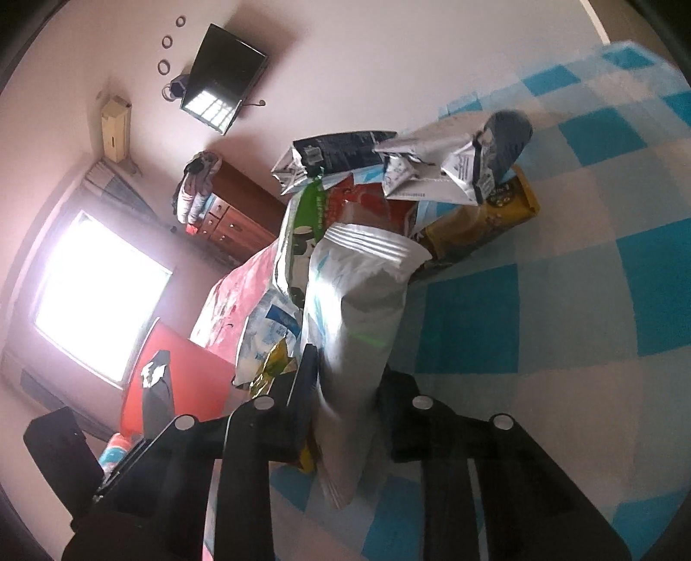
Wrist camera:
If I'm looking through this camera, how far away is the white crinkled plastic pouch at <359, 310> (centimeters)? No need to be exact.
10 cm
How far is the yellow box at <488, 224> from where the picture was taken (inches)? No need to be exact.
4 in
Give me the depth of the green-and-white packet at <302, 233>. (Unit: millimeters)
191 mm
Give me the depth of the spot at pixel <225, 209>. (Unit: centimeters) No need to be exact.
187 cm
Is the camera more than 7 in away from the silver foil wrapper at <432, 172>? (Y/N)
N
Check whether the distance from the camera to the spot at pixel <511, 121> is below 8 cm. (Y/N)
N
